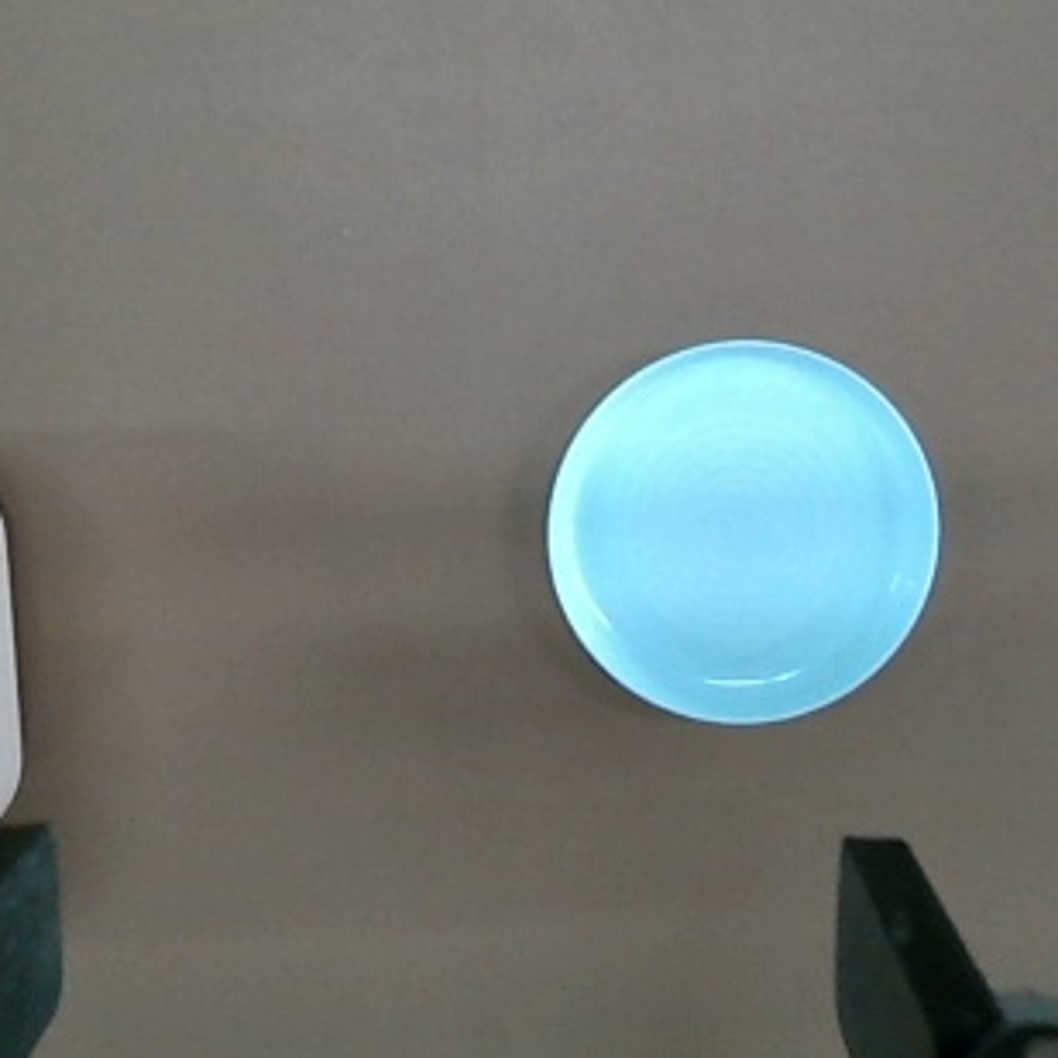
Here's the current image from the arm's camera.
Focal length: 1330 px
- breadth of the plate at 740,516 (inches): 7.2
